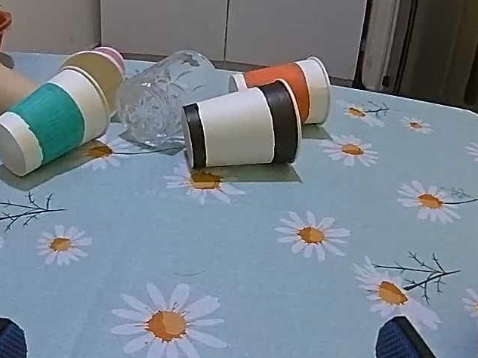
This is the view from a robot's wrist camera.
[request] As seen in the frame, should the grey suitcase at (469, 16) be carried up or down to reach the teal-banded cup at (66, 112)?
[reply] Down
[request] to bring the teal-banded cup at (66, 112) to the grey suitcase at (469, 16), closer to camera or farther from camera?
[reply] Farther
[request] Measured against the teal-banded cup at (66, 112), does the grey suitcase at (469, 16) sit left or right in the frame?
[reply] Right
